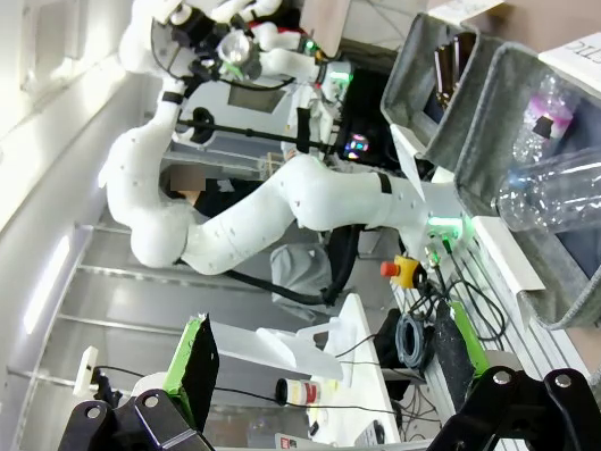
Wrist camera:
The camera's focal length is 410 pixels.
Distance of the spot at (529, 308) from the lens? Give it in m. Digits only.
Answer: 0.353
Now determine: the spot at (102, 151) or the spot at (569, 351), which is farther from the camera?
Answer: spot at (102, 151)
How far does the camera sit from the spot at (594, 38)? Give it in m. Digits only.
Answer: 0.321
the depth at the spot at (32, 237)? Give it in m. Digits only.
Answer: 2.456
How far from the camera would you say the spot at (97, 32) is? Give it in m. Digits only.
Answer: 2.718
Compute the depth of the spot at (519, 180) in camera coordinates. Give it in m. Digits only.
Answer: 0.446
